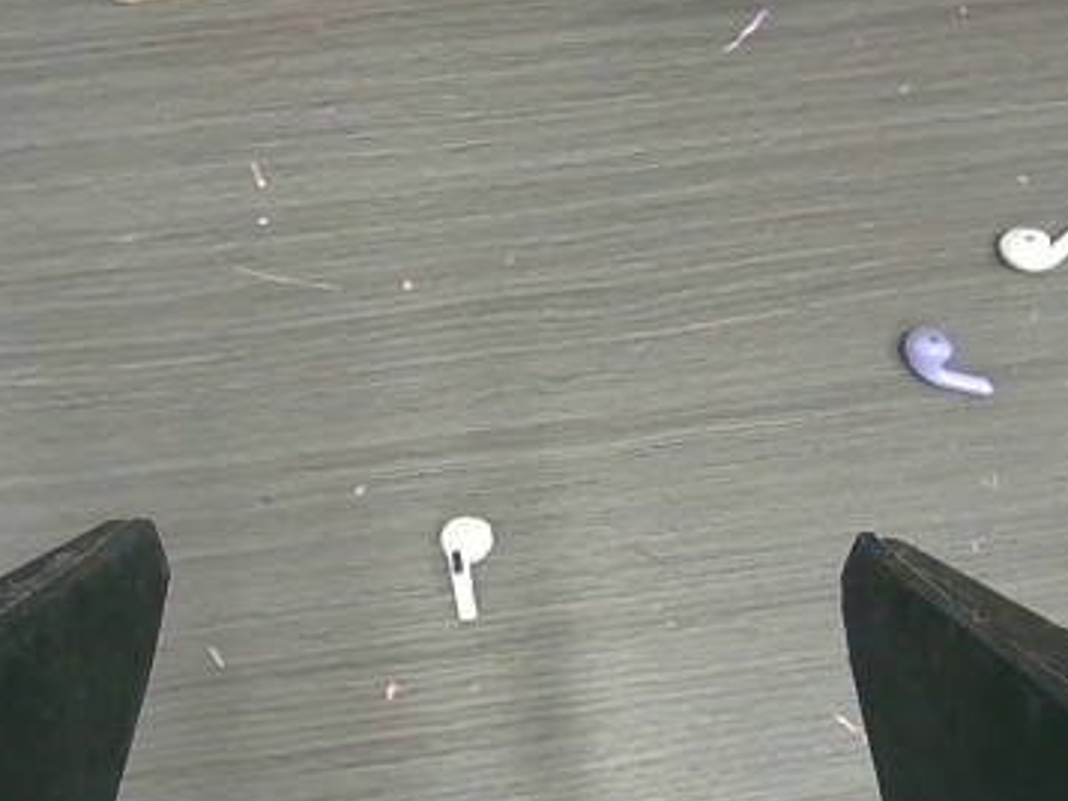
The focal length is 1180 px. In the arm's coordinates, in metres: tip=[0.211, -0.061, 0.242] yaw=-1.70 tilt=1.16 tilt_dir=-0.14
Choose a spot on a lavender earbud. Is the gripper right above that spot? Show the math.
Lavender earbud: at (928, 351)
Going straight down, the gripper lands at: (483, 672)
Offset right in the image: about 0.147 m
Offset up in the image: about 0.106 m
Image right, in the arm's axes = (cos(yaw), sin(yaw)) = (cos(-1.70), sin(-1.70)) = (-0.129, -0.992)
Image up, in the arm's axes = (-sin(yaw), cos(yaw)) = (0.992, -0.129)
Move = offset right * image right + offset up * image up = 0.147 * (-0.129, -0.992) + 0.106 * (0.992, -0.129) = (0.086, -0.159) m
Goal = tip + move = (0.211, -0.061) + (0.086, -0.159) = (0.297, -0.220) m
Distance to move = sqrt(0.086^2 + (-0.159)^2) = 0.181 m
Lined up (within 0.02 m)? 0.181 >= 0.02, so no
